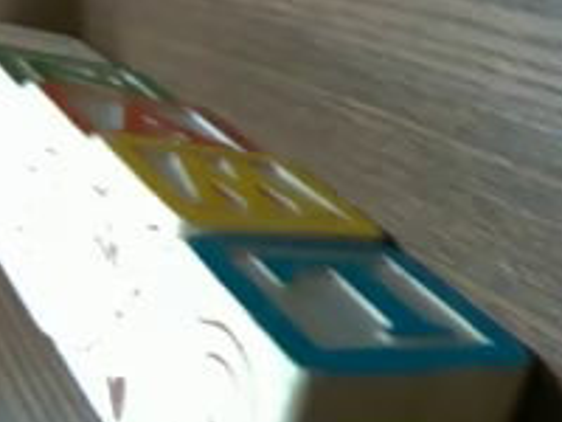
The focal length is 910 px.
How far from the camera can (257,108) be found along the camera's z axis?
0.15m

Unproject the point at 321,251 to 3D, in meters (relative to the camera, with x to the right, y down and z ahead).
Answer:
(0.005, 0.005, 0.109)

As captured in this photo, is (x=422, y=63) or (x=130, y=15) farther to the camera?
(x=130, y=15)

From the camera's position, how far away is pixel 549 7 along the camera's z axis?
98 millimetres

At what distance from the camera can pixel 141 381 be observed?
4.20 inches

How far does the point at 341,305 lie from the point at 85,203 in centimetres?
4.3

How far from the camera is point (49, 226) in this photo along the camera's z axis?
136mm

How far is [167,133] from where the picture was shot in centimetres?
14.2

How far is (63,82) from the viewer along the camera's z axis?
0.16 meters

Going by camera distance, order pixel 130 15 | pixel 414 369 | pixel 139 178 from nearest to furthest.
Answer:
pixel 414 369 < pixel 139 178 < pixel 130 15

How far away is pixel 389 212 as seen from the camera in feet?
0.39

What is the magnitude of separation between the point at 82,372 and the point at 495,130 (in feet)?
0.20

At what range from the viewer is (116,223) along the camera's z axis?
0.380 ft

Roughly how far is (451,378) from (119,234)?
0.05 m

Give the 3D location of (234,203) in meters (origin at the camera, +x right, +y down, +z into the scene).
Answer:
(-0.005, -0.001, 0.114)

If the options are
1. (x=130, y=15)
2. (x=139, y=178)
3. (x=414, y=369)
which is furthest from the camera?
(x=130, y=15)

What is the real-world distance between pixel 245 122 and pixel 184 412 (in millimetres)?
67

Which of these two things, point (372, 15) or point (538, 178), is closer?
point (538, 178)

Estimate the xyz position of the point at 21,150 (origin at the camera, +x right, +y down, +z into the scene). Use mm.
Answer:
(-38, -9, 150)

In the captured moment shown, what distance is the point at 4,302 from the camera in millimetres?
258

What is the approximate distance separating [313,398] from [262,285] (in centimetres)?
1.7

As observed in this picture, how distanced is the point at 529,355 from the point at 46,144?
78 millimetres
